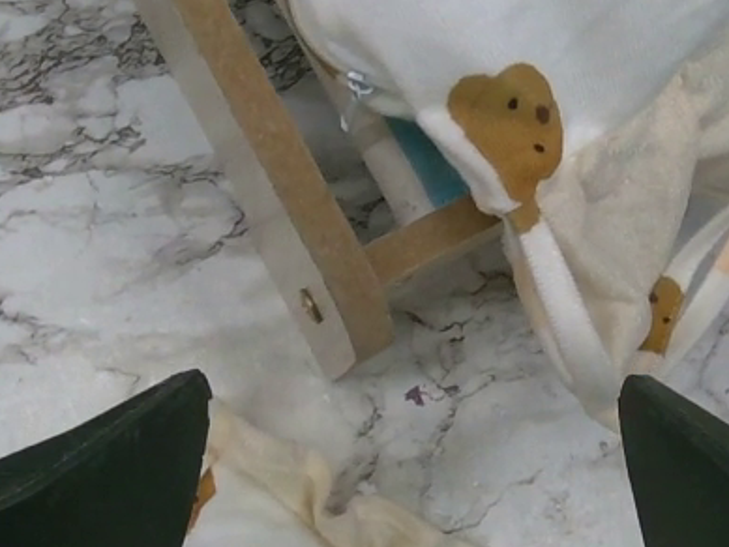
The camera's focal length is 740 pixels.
The depth of the point at (499, 135) is 19.7 centimeters.
The point at (497, 263) lies at roughly 34.3 centimeters from the camera.
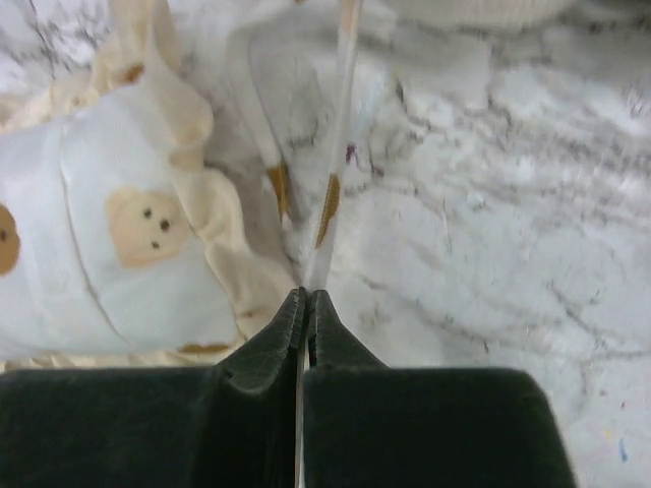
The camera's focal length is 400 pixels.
The depth of the point at (75, 173) is 16.8 centimeters.
The point at (142, 272) lies at roughly 17.5 centimeters from the camera.
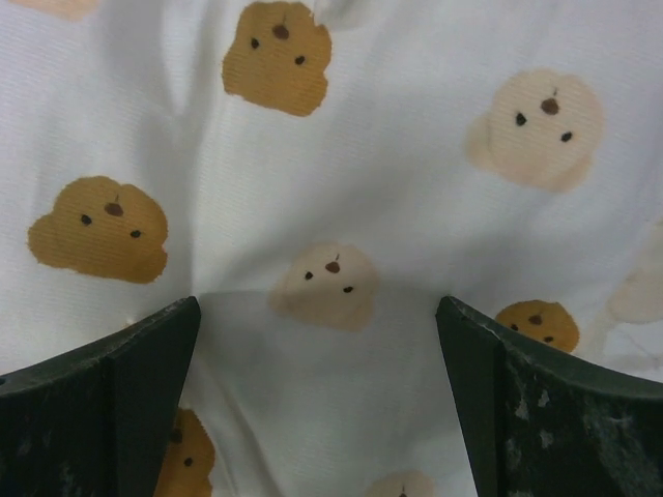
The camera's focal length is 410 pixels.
The depth of the point at (174, 233) is 13.4 centimeters.
The point at (21, 418) lies at roughly 6.3 centimeters from the camera.
